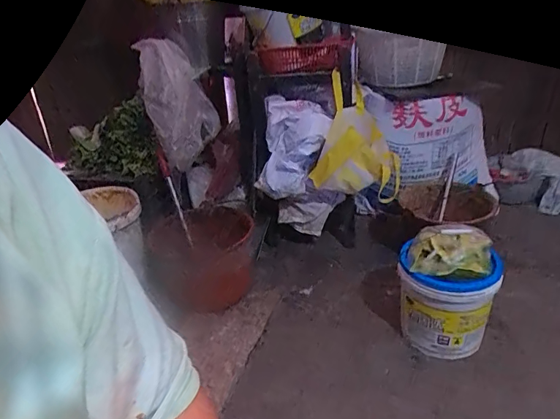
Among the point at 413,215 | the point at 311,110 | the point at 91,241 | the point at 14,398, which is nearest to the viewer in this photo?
the point at 14,398

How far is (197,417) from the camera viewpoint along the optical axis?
0.993 feet

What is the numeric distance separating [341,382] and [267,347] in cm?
23.9

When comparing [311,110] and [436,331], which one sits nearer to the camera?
[436,331]

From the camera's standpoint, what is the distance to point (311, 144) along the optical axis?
1282mm

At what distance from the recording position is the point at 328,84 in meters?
1.31

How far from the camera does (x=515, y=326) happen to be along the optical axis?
1241mm

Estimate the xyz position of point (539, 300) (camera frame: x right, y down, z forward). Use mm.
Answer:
(811, 285, 1333)

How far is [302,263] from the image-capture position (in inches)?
61.37

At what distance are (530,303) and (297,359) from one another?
75.2 cm

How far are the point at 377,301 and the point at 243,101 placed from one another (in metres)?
0.82

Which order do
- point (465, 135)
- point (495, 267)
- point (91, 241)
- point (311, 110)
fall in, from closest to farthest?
point (91, 241) → point (495, 267) → point (311, 110) → point (465, 135)

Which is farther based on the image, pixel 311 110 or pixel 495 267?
pixel 311 110

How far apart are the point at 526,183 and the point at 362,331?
3.168 ft

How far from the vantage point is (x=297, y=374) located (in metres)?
1.16

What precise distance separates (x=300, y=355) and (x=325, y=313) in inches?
6.96

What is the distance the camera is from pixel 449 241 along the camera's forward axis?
1.02 m

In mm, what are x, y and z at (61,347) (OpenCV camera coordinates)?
(-90, 57, 176)

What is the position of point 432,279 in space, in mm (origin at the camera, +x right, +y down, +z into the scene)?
(366, 168, 1022)

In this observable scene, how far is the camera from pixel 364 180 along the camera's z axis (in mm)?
1301

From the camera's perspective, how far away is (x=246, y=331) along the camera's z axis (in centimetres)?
129.4

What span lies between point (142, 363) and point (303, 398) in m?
0.91
